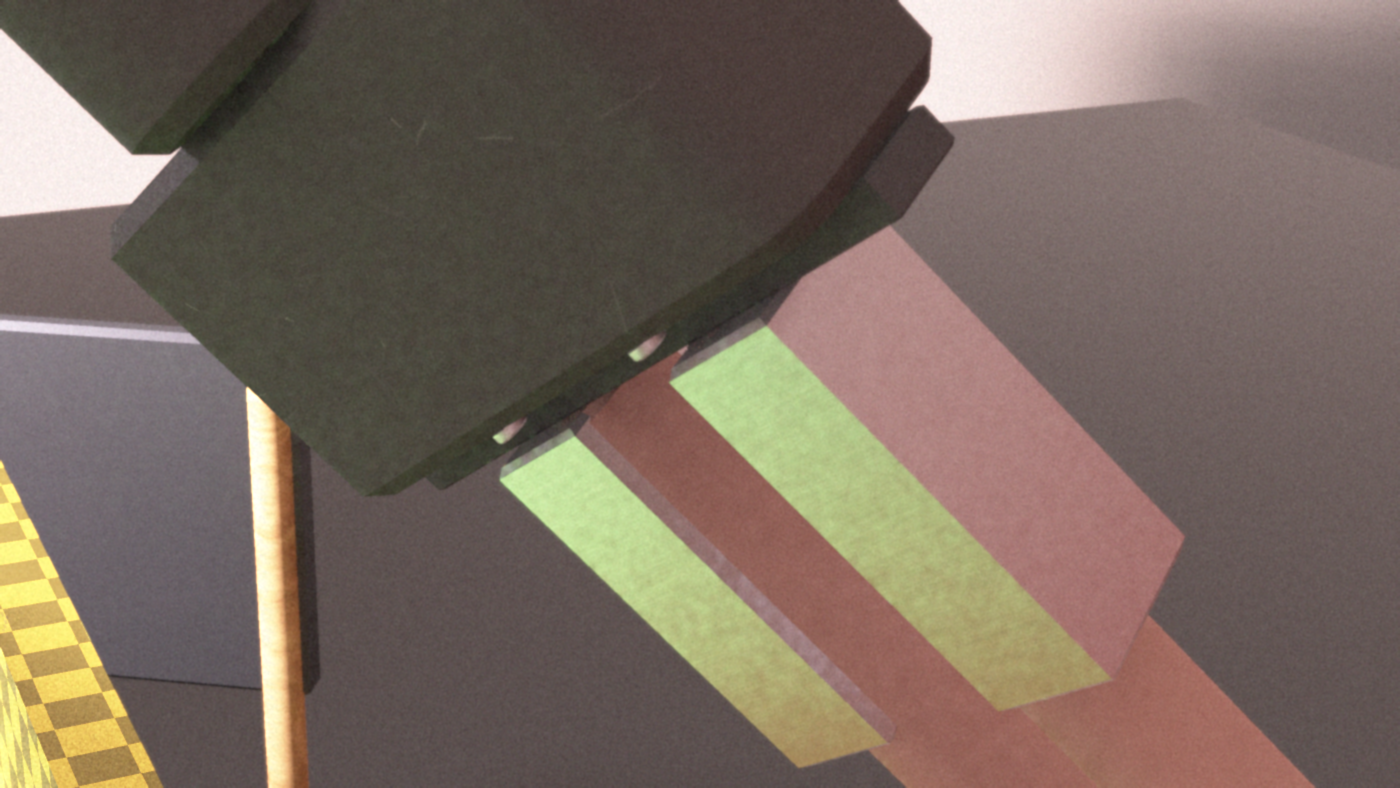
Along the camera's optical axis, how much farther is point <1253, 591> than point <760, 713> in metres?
2.78 meters behind.
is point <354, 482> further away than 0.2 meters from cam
yep
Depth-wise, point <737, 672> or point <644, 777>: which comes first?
That's point <737, 672>.
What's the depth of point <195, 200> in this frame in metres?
Looks like 0.27 meters.
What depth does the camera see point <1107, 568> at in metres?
Depth: 0.26 meters.
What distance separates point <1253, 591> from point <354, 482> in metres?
I'd say 2.91 meters.
